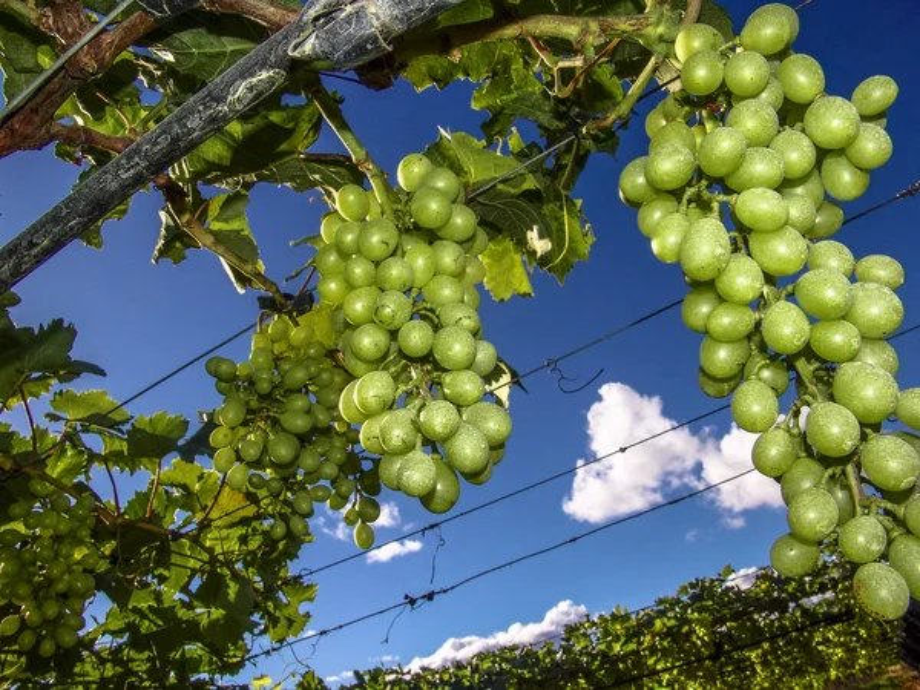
Prompt: What would the grape stem at <351, 144> measure tip to tip?
[a] 0.144 metres [b] 0.076 metres
Response: b

Prompt: Set the gripper width for the green grape at <865, 391>: how wide is it?
[a] 0.023 metres [b] 0.012 metres [c] 0.087 metres [d] 0.045 metres
Response: a

Prompt: How far does the green grape at <865, 391> sit from the grape stem at <351, 144>?
[a] 0.409 metres [b] 0.254 metres
Response: b

